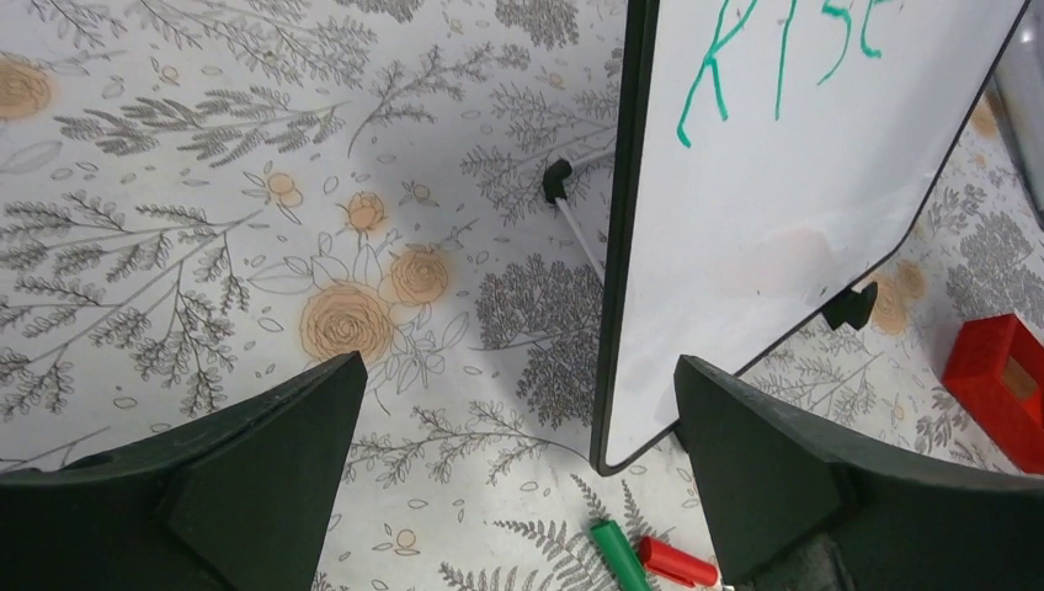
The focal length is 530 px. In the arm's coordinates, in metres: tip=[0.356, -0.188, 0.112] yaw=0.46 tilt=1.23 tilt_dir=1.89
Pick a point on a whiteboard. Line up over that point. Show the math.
Whiteboard: pixel (777, 206)
Going straight down, the gripper lands at: (436, 410)
Gap right in the picture ≈ 0.108 m
Gap up in the picture ≈ 0.072 m
Picture right, in the arm's axes = (cos(yaw), sin(yaw)) = (cos(0.46), sin(0.46)) = (0.896, 0.444)
Picture up, in the arm's axes = (-sin(yaw), cos(yaw)) = (-0.444, 0.896)
Move = gap right · picture right + gap up · picture up = 0.108 · (0.896, 0.444) + 0.072 · (-0.444, 0.896) = (0.065, 0.112) m
New position = tip + move = (0.356, -0.188) + (0.065, 0.112) = (0.421, -0.076) m
Length of the move = √(0.065² + 0.112²) = 0.129 m
Lined up before the move (within 0.02 m)? 0.129 ≥ 0.02, so no
